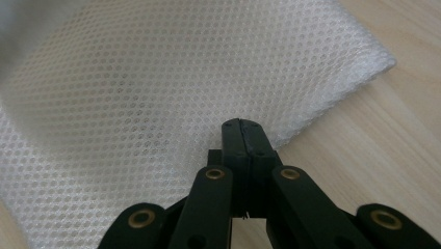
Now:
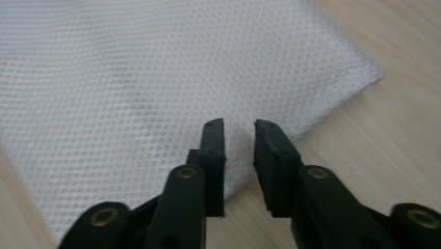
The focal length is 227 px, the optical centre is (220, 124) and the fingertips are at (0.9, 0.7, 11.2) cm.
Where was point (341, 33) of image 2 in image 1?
[410, 41]
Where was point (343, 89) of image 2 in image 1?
[428, 115]
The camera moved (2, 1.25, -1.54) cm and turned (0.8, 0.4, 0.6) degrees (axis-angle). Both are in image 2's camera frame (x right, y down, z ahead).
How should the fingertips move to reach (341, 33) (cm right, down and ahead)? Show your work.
Same point in image 1: (410, 41)
Lens distortion: small
Corrected for the turn = (410, 41) rotated by (-0.8, -0.4, -0.6) degrees = (406, 43)
Disparity in x = 406 − 341 = 65 px
Pixels from centre = 406 − 220 = 186 px
Depth = (focal length × move right − pixels from centre × move ahead) / disparity = (227 × 2 − 186 × (-1.54)) / 65 = (454 − (-286.44)) / 65 = 740.44 / 65 = 11.4 cm
Right of the camera = (x − centre x) × depth / focal length = (341 − 220) × 11.4 / 227 = 6.1 cm
Down from the camera = (y − centre y) × depth / focal length = (33 − 124) × 11.4 / 227 = -4.6 cm
From the fingertips = (right, down, depth) − fingertips = (6.1, -4.6, 11.4) − (0.9, 0.7, 11.2) = (5.2, -5.3, 0.2) cm
If I closed now, would that point be between the fingertips? no
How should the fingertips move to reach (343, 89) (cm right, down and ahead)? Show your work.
Same point in image 1: (428, 115)
Lens distortion: small
Corrected for the turn = (428, 115) rotated by (-0.8, -0.4, -0.6) degrees = (425, 116)
Disparity in x = 425 − 343 = 82 px
Pixels from centre = 425 − 220 = 205 px
Depth = (focal length × move right − pixels from centre × move ahead) / disparity = (227 × 2 − 205 × (-1.54)) / 82 = (454 − (-315.7)) / 82 = 769.7 / 82 = 9.4 cm
Right of the camera = (x − centre x) × depth / focal length = (343 − 220) × 9.4 / 227 = 5.1 cm
Down from the camera = (y − centre y) × depth / focal length = (89 − 124) × 9.4 / 227 = -1.4 cm
From the fingertips = (right, down, depth) − fingertips = (5.1, -1.4, 9.4) − (0.9, 0.7, 11.2) = (4.2, -2.1, -1.8) cm
If I closed now, would that point be between the fingertips? no
